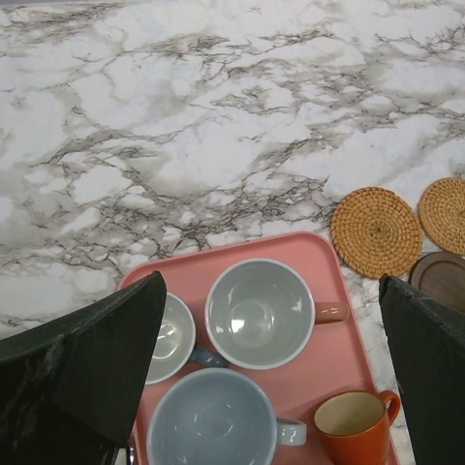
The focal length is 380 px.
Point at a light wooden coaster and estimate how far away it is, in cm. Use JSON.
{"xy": [376, 232], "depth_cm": 42.3}
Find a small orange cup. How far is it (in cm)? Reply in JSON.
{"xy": [355, 420], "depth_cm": 33.1}
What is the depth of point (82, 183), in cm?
39.4
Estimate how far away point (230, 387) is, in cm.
28.3
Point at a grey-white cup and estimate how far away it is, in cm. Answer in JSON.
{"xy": [214, 417], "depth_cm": 30.2}
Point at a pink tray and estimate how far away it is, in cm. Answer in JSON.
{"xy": [330, 365], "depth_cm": 37.2}
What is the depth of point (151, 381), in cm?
26.6
